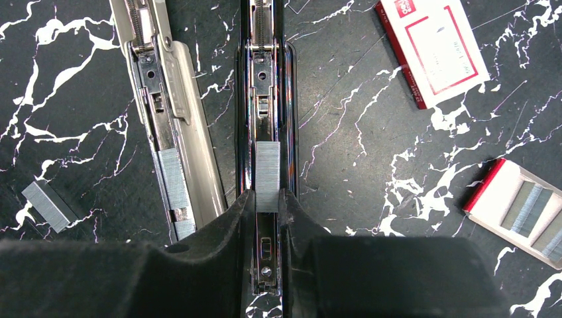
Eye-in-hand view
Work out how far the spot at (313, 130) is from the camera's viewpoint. 181 millimeters.
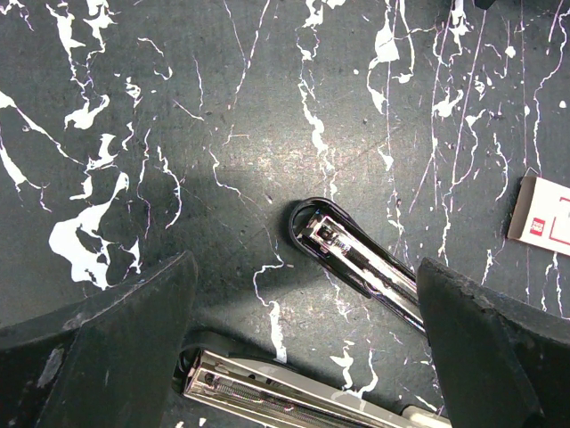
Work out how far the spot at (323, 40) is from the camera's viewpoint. 203 millimeters.
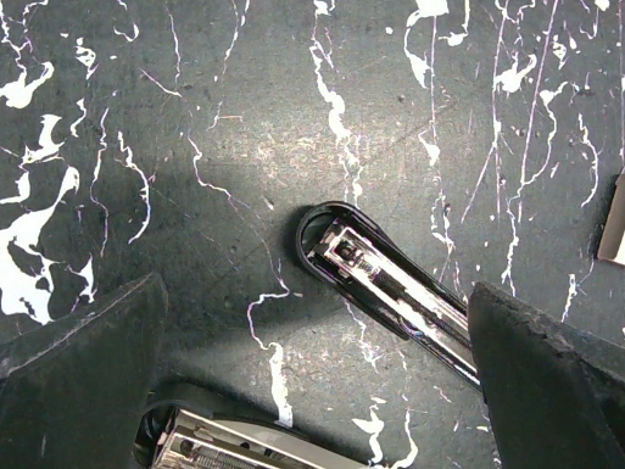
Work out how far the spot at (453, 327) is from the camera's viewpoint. 193 millimeters.
